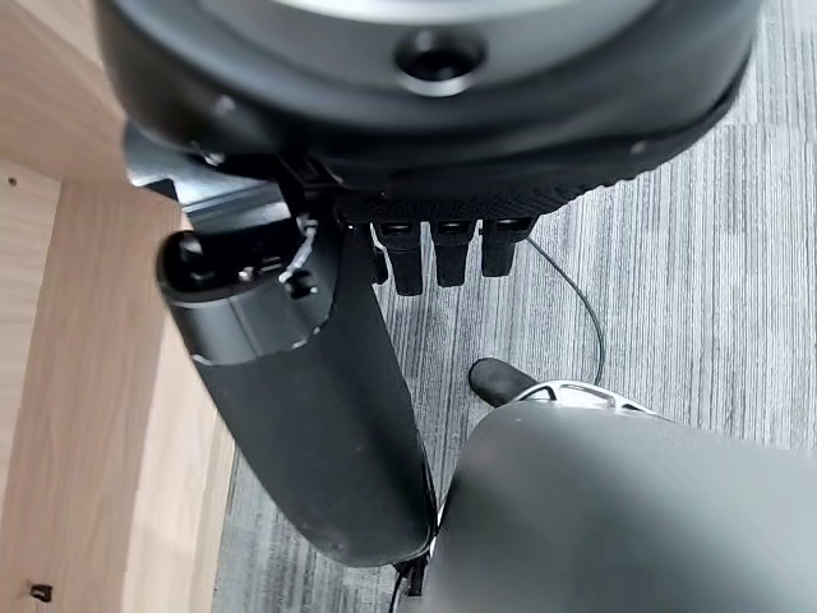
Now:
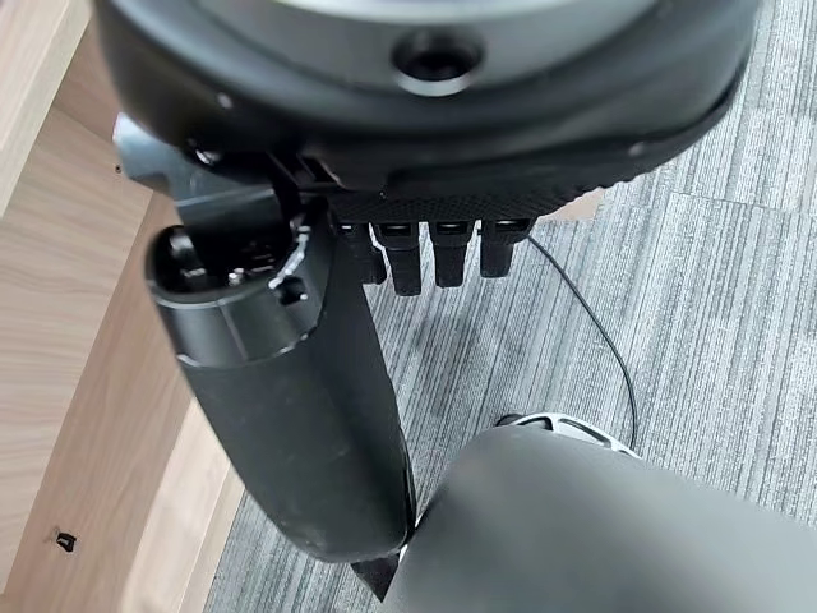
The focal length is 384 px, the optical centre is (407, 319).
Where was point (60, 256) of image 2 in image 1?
out of view
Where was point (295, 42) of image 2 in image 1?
on the gripper
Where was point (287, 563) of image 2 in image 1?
[289, 555]
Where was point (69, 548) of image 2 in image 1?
[47, 598]
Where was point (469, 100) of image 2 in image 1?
on the gripper
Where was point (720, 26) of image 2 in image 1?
on the gripper
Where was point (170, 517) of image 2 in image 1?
[153, 540]
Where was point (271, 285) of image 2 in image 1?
moved
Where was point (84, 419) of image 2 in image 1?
[32, 460]
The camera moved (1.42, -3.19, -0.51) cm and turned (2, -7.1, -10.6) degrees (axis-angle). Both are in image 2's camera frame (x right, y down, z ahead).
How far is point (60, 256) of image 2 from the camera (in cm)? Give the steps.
In image 1: out of view, so can't triangulate
Depth ≈ 54.0 cm
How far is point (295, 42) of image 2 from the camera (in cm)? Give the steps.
In image 1: it moves with the camera, so can't triangulate
Depth ≈ 3.9 cm
